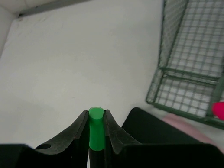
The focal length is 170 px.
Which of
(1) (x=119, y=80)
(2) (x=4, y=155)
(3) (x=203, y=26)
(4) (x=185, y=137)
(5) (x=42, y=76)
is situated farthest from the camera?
(5) (x=42, y=76)

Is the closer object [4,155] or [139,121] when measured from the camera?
[4,155]

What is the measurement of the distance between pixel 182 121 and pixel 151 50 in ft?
0.47

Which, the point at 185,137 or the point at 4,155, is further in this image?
the point at 185,137

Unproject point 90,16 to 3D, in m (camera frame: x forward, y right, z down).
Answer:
(0.449, -0.057, -0.176)

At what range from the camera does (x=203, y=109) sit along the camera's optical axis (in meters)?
0.27

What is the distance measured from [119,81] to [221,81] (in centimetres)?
17.4

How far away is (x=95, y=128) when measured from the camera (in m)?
0.14

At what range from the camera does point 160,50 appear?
0.26 meters

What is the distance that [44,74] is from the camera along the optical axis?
0.47 m

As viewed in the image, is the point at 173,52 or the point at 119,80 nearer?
the point at 173,52

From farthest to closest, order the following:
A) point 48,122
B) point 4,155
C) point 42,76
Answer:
1. point 42,76
2. point 48,122
3. point 4,155

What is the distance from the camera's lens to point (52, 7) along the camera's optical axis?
0.54 meters

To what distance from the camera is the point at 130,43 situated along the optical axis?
0.37 m

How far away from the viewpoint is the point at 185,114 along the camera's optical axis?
27.7 centimetres

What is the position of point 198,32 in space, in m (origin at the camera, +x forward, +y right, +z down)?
(0.302, 0.148, -0.087)

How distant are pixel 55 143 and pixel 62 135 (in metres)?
0.01

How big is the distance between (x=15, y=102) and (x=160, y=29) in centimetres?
45.6

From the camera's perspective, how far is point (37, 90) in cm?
47.2

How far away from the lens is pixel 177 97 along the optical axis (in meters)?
0.29

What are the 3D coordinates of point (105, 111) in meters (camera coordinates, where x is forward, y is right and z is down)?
(0.138, -0.005, 0.022)

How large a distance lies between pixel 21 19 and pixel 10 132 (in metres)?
0.41

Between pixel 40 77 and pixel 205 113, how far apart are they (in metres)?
0.42
